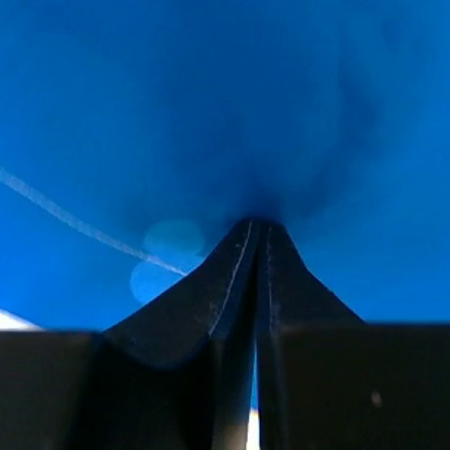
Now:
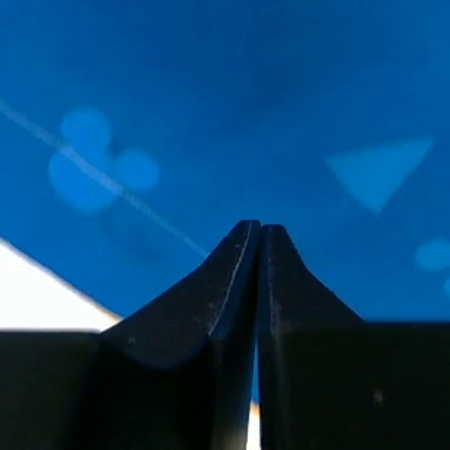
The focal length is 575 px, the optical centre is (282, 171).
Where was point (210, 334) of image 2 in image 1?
on the gripper
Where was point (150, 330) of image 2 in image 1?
on the gripper
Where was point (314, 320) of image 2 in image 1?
on the gripper
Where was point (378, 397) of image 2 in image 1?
on the gripper
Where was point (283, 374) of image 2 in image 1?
on the gripper
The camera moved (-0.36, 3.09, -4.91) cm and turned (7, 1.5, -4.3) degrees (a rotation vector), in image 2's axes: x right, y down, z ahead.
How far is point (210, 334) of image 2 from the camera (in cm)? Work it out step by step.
Same point in image 1: it moves with the camera, so can't triangulate
Depth ~ 7.8 cm
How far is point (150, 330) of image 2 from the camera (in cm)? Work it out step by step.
Same point in image 1: it moves with the camera, so can't triangulate
Depth ~ 7.9 cm
